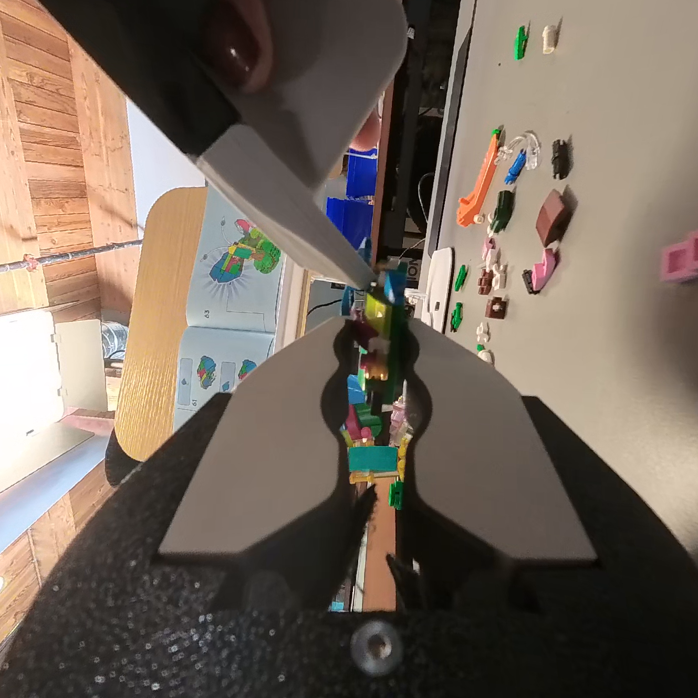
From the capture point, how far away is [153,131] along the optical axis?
375.2 cm

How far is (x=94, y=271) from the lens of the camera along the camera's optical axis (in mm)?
4116

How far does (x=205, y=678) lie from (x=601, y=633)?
0.049 meters

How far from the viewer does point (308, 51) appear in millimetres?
98

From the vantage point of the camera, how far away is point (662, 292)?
96mm

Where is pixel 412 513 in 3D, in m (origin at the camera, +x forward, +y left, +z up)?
(0.070, -0.011, -0.028)

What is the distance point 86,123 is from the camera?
12.222ft

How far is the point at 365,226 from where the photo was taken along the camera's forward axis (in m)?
1.809

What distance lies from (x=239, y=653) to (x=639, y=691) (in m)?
0.045

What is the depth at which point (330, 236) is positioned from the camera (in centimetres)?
11.2

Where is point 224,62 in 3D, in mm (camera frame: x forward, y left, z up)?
(91, 26, 60)

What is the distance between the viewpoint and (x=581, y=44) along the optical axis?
6.36 inches

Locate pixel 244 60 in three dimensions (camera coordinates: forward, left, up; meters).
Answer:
(0.091, 0.021, 0.061)

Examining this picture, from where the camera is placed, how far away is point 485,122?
326 mm
